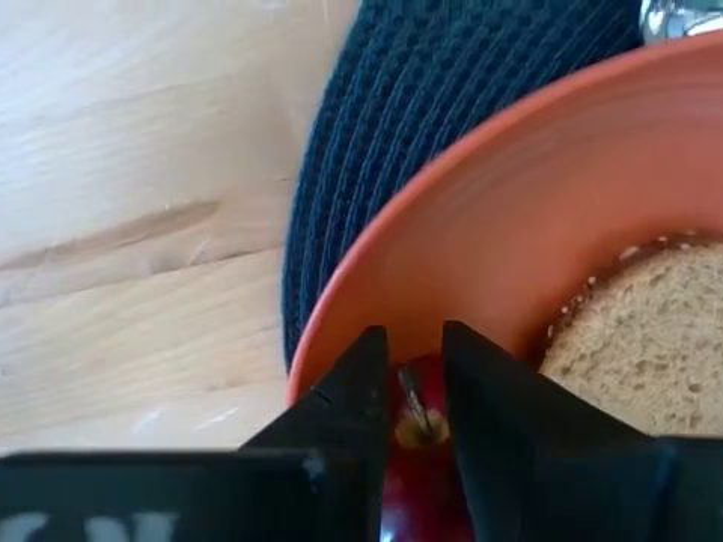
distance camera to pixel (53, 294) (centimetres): 14
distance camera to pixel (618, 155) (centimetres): 12
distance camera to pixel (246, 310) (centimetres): 15
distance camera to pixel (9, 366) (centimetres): 15
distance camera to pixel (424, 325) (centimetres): 14
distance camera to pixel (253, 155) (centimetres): 12
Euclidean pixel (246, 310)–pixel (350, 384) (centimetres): 8
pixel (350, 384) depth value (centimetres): 7
